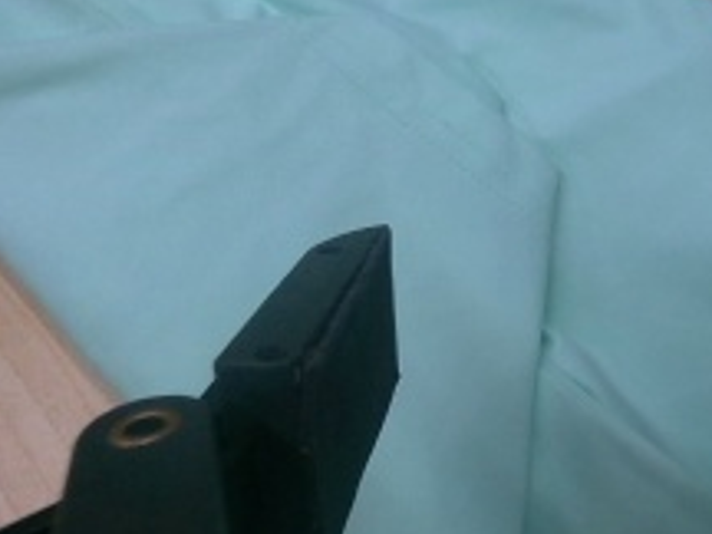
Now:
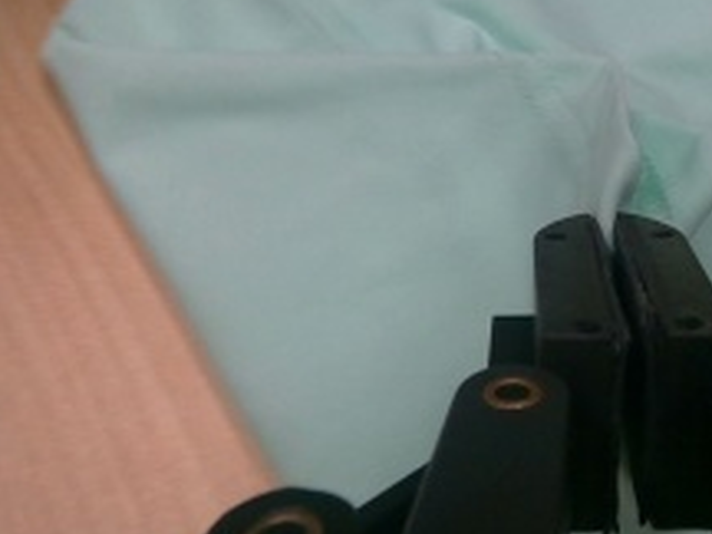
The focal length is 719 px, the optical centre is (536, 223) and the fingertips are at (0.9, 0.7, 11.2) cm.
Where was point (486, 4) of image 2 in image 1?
out of view
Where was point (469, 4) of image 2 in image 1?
out of view
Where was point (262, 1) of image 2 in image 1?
[56, 5]
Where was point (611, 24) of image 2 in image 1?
out of view
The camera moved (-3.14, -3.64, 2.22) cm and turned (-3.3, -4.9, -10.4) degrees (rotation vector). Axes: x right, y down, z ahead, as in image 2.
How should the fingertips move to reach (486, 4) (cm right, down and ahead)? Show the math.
In image 1: out of view, so can't triangulate
Depth ≈ 18.0 cm
Right of the camera = (x − centre x) × depth / focal length = (486 − 536) × 18.0 / 719 = -1.3 cm
Down from the camera = (y − centre y) × depth / focal length = (4 − 223) × 18.0 / 719 = -5.5 cm
From the fingertips = (right, down, depth) − fingertips = (-1.3, -5.5, 18.0) − (0.9, 0.7, 11.2) = (-2.2, -6.2, 6.8) cm
Between the fingers? no
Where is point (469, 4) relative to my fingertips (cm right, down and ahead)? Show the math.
In image 1: out of view, so can't triangulate
Depth ≈ 18.0 cm
Right of the camera = (x − centre x) × depth / focal length = (469 − 536) × 18.0 / 719 = -1.7 cm
Down from the camera = (y − centre y) × depth / focal length = (4 − 223) × 18.0 / 719 = -5.5 cm
From the fingertips = (right, down, depth) − fingertips = (-1.7, -5.5, 18.0) − (0.9, 0.7, 11.2) = (-2.6, -6.2, 6.8) cm
Between the fingers? no
